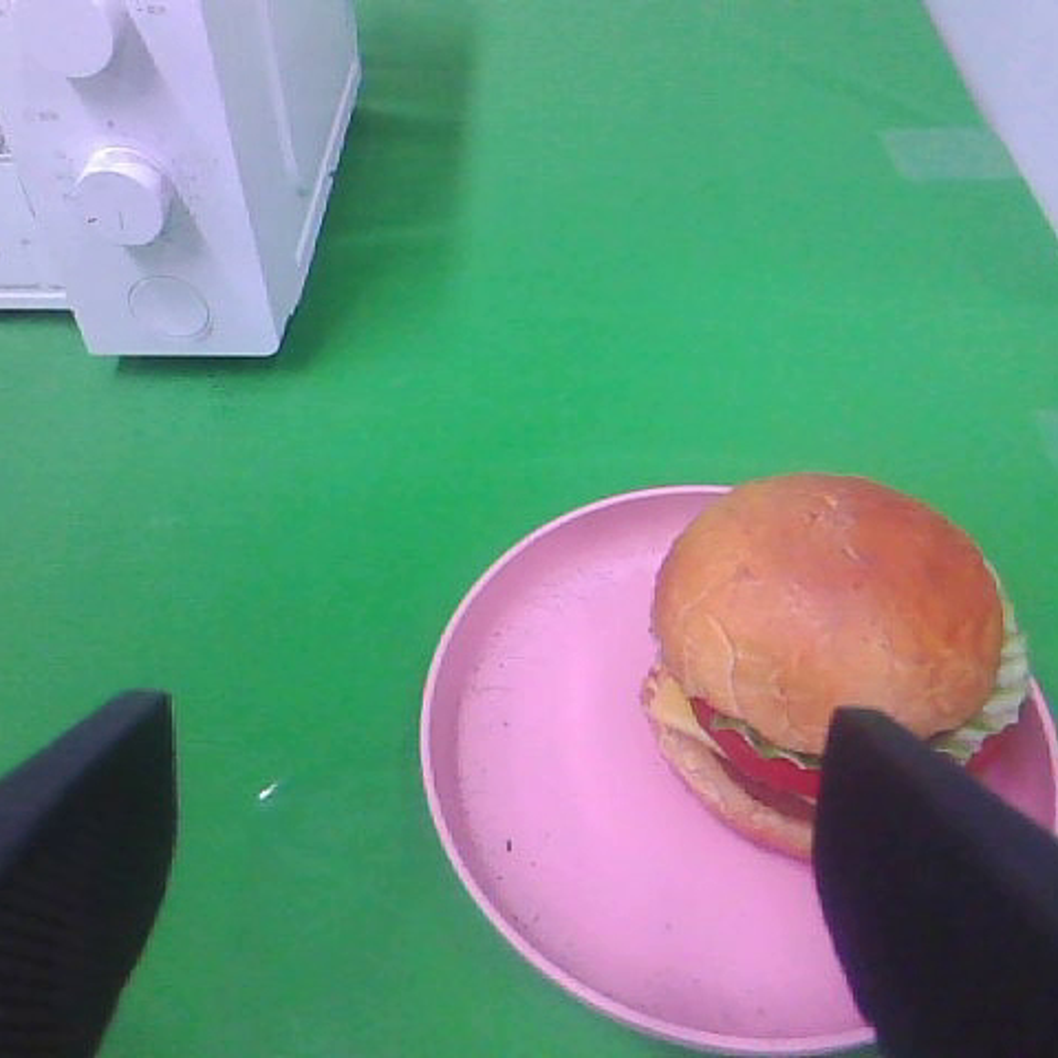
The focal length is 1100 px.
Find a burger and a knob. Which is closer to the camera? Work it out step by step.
Burger: pixel (818, 594), depth ≈ 31.6 cm
Knob: pixel (122, 197), depth ≈ 43.9 cm
Comparison: 31.6 < 43.9
Answer: burger
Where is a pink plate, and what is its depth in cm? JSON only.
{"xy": [671, 924], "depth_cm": 34.3}
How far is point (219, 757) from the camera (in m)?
0.39
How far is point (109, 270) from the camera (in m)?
0.48
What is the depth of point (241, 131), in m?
0.45
